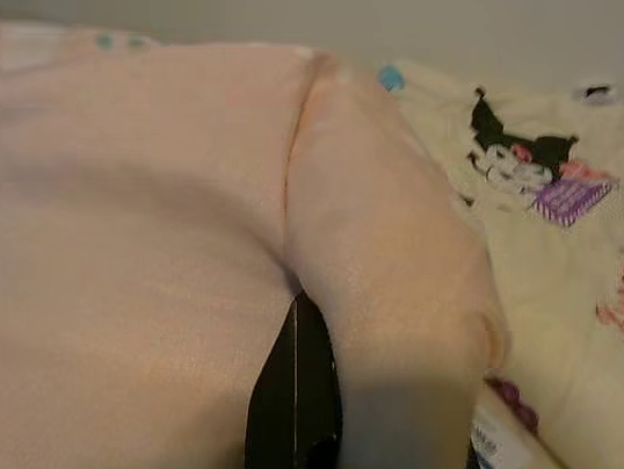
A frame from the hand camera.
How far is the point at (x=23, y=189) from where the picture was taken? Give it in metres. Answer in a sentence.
The distance from the camera to the point at (x=23, y=189) is 0.126 metres.
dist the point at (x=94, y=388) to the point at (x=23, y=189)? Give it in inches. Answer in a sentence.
A string stretched from the point at (x=94, y=388) to the point at (x=23, y=189) would measure 2.5 inches.
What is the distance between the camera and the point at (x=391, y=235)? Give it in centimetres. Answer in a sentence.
The camera is separated from the point at (x=391, y=235) by 8.6 centimetres.
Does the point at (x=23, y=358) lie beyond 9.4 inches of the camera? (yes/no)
No.
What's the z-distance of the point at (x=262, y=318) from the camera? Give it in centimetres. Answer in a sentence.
The camera sees the point at (x=262, y=318) at a depth of 10.6 centimetres.
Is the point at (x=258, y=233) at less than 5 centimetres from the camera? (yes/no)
No.
